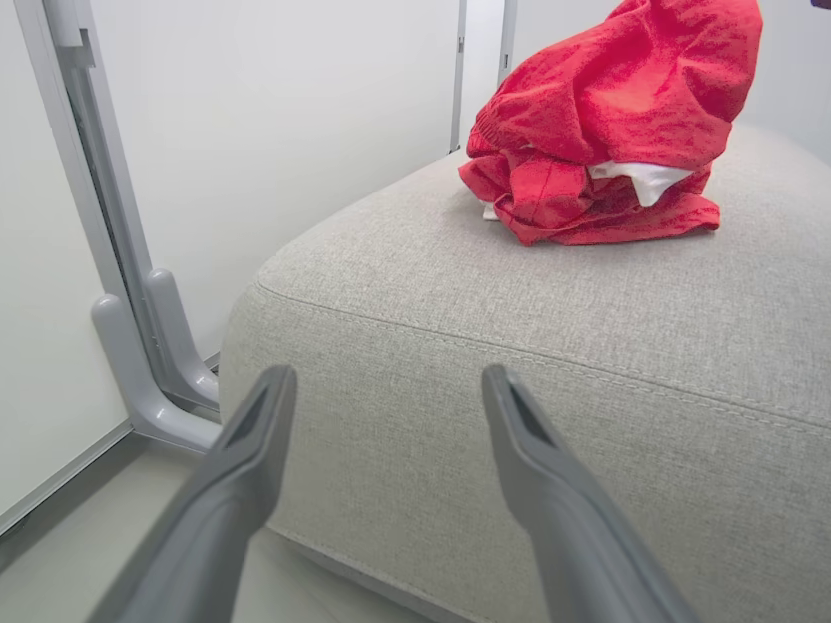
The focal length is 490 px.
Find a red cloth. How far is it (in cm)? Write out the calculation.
Pixel: (628, 96)
Endpoints: (476, 122), (731, 122)
Apparent size = 731 - 476 = 255 px
True size ~ 15.9 cm
Distance = focal length * true size / apparent size = 490 * 15.9 / 255 = 30.6 cm
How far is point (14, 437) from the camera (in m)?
0.489
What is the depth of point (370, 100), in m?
0.986
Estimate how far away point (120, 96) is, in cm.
51.7
